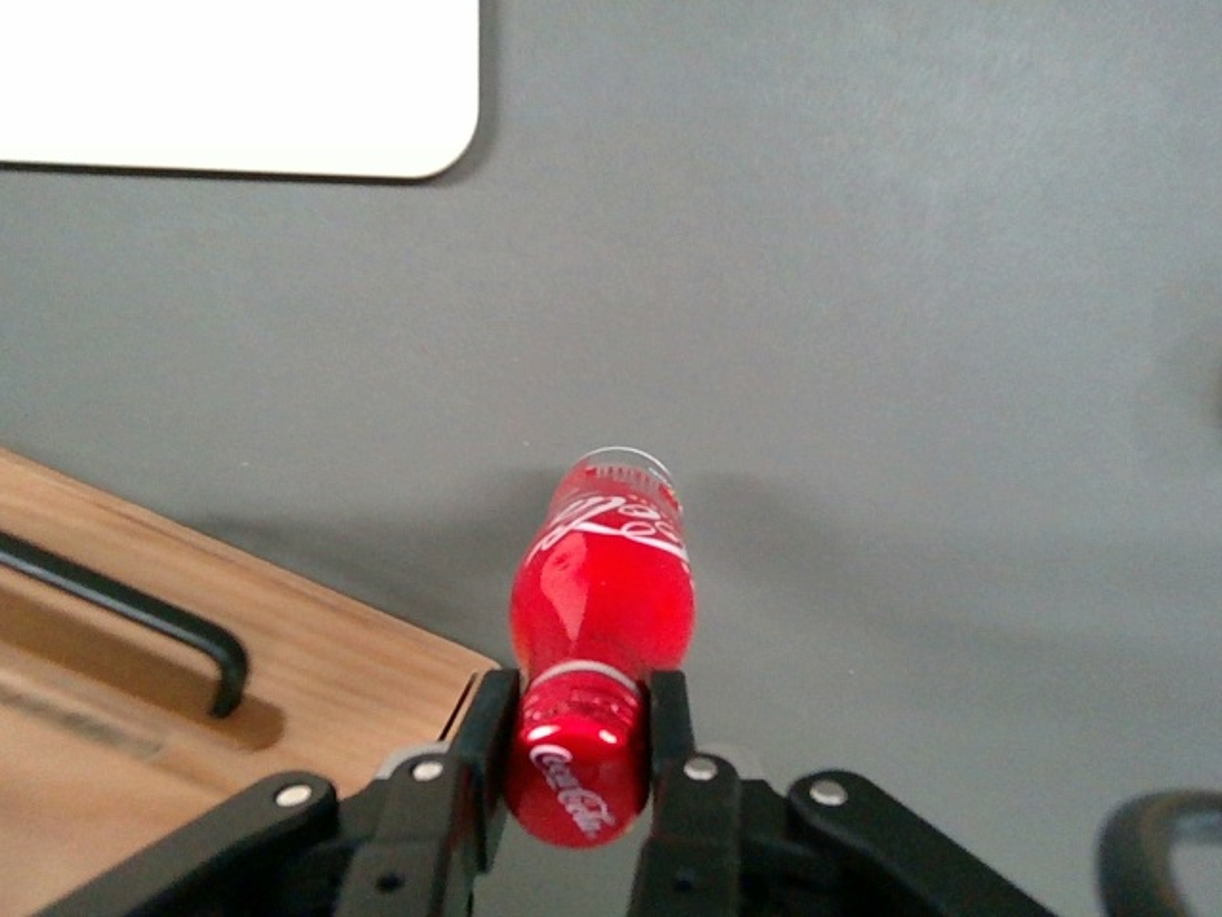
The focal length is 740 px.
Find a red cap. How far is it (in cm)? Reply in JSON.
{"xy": [579, 768], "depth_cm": 13.0}
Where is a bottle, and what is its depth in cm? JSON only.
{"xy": [604, 600], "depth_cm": 17.5}
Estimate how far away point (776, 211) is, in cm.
37.4
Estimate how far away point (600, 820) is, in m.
0.134
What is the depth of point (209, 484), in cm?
41.6
